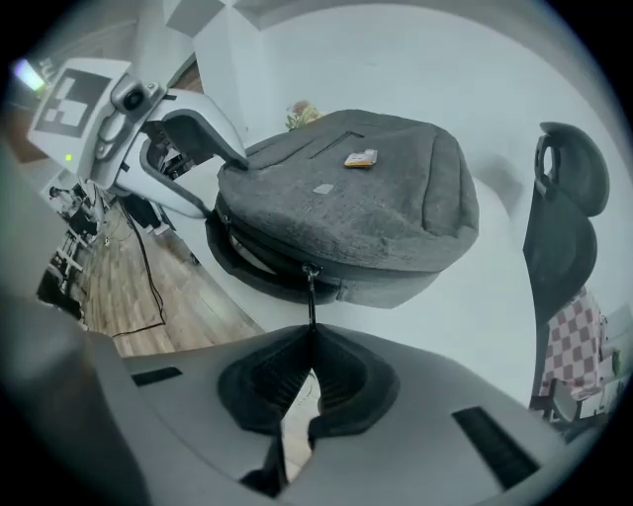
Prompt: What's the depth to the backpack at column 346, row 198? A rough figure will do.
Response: ~6 in

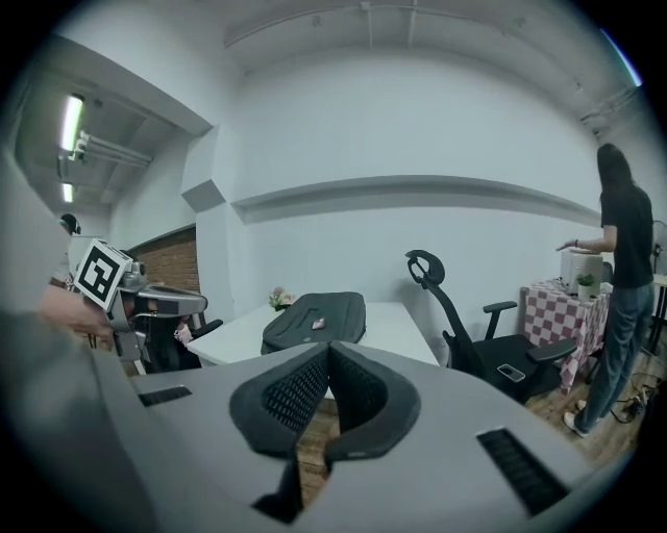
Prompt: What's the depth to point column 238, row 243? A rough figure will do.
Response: ~43 in

